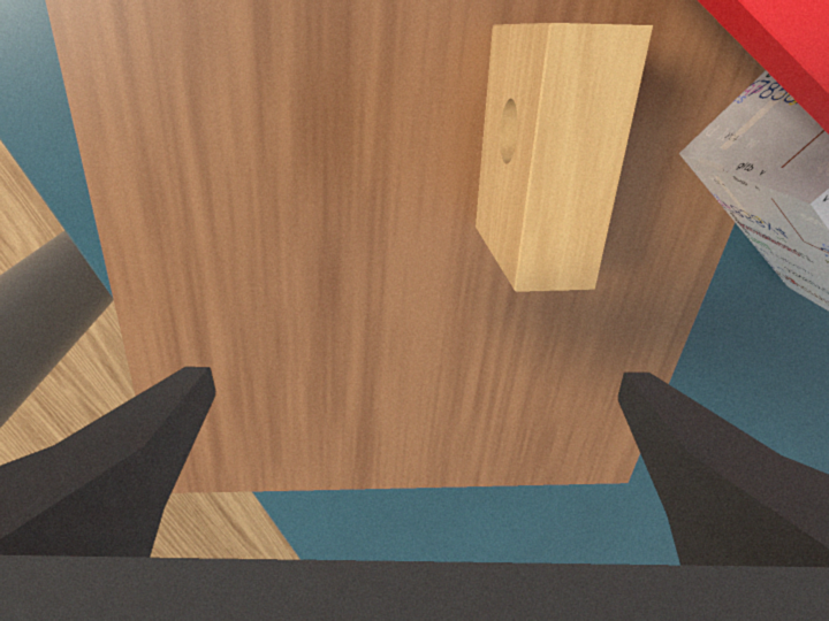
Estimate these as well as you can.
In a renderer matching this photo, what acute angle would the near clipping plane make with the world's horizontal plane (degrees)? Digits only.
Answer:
30
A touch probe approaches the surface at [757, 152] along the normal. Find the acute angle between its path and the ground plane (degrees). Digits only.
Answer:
0
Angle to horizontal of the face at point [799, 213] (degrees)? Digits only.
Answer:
90
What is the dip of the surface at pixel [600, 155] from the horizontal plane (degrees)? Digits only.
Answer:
0
